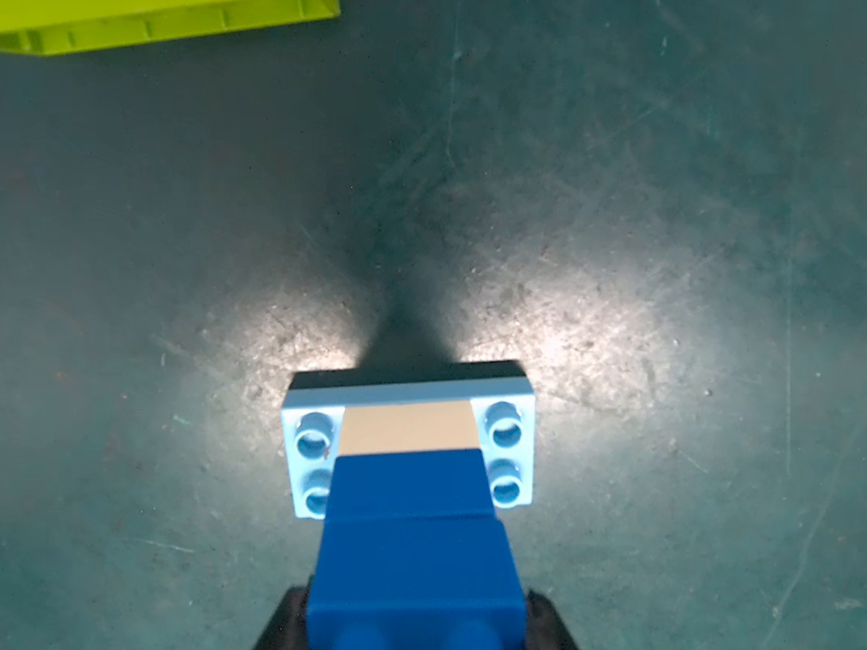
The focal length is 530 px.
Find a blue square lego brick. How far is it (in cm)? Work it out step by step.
Position in the image: (430, 484)
Edge pixels: (331, 489), (489, 482)
Apparent span = sqrt((489 - 331)**2 + (489 - 482)**2) = 158 px
True span ~ 2.8 cm
Depth = focal length * true span / apparent span = 530 * 2.8 / 158 = 9.4 cm
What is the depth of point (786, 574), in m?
0.158
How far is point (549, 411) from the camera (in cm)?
13.6
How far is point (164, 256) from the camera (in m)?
0.119
